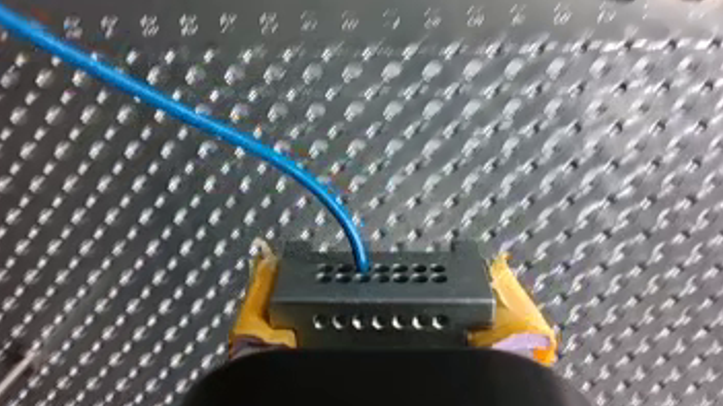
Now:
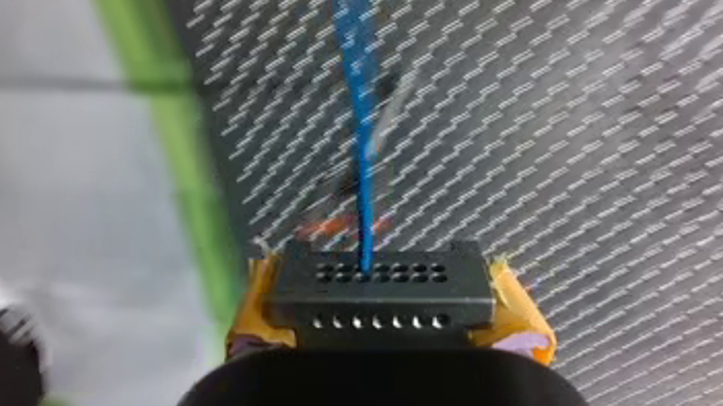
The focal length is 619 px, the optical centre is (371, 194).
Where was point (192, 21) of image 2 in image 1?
out of view
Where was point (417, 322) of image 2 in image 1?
moved
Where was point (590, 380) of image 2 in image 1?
out of view
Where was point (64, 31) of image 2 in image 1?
out of view
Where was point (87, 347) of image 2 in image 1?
out of view
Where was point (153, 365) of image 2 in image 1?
out of view
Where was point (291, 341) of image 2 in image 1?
moved
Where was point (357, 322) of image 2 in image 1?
moved
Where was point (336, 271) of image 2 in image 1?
on the gripper
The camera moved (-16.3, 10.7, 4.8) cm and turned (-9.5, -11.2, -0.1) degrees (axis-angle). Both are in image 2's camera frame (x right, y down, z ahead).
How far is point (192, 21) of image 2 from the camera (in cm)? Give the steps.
Same point in image 1: out of view, so can't triangulate
Estimated depth ~ 41.0 cm
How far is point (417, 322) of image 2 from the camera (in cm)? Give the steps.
Same point in image 1: it moved, so can't triangulate
Estimated depth ~ 12.4 cm
